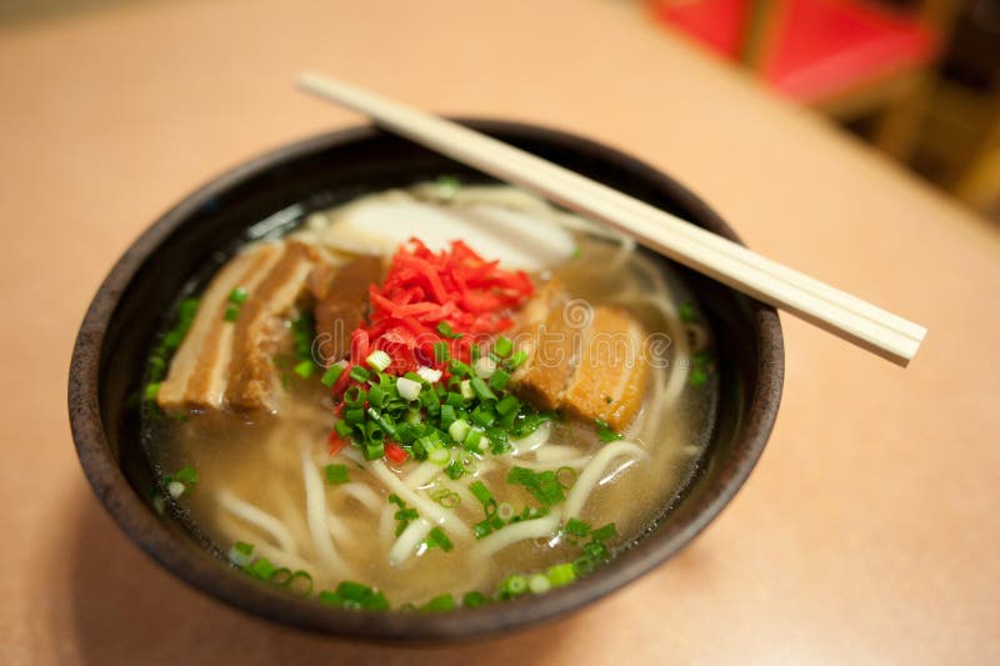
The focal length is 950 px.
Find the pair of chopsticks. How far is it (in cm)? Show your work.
Location: (639, 223)
Opposite edges: (304, 73), (919, 342)
Size in the image = sqrt((919 - 304)**2 + (342 - 73)**2) = 671 px
Real size ~ 19.8 cm
Distance = focal length * real size / size in the image = 950 * 19.8 / 671 = 28.0 cm
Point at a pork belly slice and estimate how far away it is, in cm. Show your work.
Location: (241, 340)
Opposite edges: (193, 407), (294, 241)
Size in the image = sqrt((294 - 193)**2 + (407 - 241)**2) = 194 px
Real size ~ 6.2 cm
Distance = focal length * real size / size in the image = 950 * 6.2 / 194 = 30.4 cm
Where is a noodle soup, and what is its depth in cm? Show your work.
Location: (429, 401)
Opposite edges: (144, 426), (714, 376)
Size in the image = sqrt((714 - 144)**2 + (426 - 376)**2) = 572 px
Real size ~ 17.1 cm
Distance = focal length * real size / size in the image = 950 * 17.1 / 572 = 28.4 cm
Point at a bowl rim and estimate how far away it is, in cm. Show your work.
Location: (393, 622)
Opposite edges: (73, 437), (773, 422)
Size in the image = sqrt((773 - 73)**2 + (437 - 422)**2) = 700 px
Real size ~ 16.7 cm
Distance = focal length * real size / size in the image = 950 * 16.7 / 700 = 22.7 cm
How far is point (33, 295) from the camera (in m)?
0.374
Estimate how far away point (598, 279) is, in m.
0.329
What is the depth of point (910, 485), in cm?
30.0
